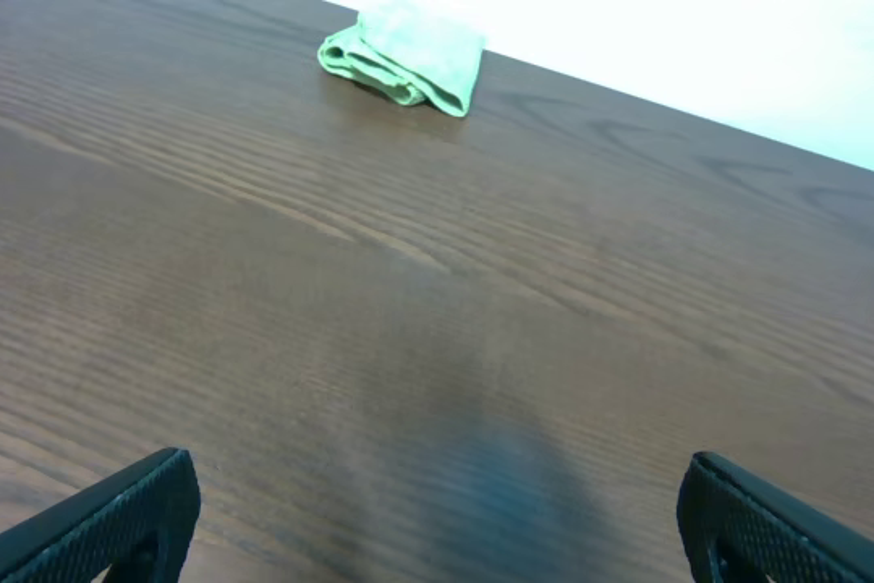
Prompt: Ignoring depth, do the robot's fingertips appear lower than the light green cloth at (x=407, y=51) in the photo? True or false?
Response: true

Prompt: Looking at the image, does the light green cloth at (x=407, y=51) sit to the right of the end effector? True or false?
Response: false

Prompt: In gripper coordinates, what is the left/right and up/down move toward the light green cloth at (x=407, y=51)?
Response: 23 mm left, 61 mm up

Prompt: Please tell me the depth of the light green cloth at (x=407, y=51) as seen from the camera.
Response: approximately 438 mm

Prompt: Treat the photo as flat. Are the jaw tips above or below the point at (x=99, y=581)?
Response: above

